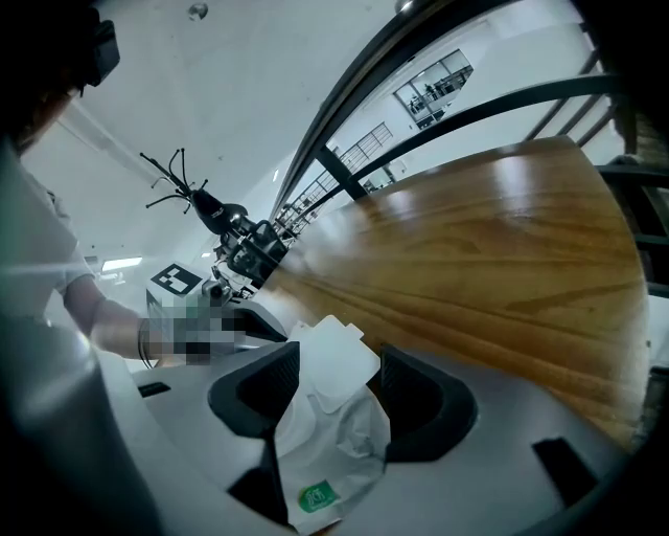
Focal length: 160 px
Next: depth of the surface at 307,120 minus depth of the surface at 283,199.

256.6 cm

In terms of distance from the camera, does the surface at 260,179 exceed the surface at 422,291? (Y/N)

Y

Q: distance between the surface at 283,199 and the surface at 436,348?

122.4 cm

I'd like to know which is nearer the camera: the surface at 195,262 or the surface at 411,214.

The surface at 411,214

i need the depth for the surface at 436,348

10.2 cm

